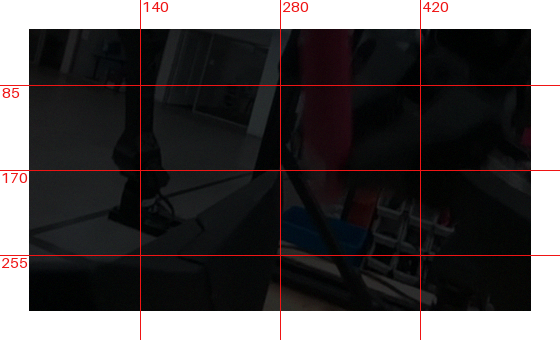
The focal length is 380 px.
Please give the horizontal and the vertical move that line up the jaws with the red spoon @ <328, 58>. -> Roughly 11 mm left and 33 mm up.
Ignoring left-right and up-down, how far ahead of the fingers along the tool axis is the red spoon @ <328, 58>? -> That'd be 15 mm.
